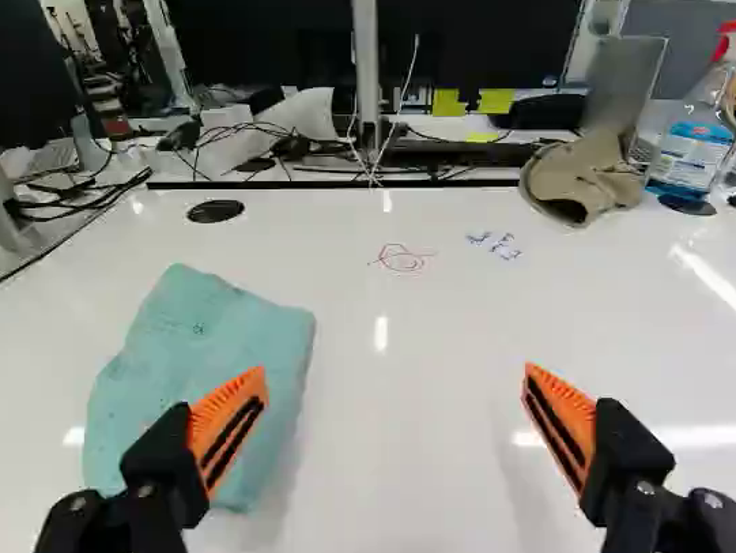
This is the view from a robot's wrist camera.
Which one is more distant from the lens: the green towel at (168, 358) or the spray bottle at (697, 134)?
the spray bottle
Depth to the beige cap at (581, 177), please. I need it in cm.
58.1cm
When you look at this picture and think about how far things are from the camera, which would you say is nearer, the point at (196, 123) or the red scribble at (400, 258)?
the red scribble at (400, 258)
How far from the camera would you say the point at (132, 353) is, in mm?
271mm
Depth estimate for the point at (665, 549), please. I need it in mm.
91mm
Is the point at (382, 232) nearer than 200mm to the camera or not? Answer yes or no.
no
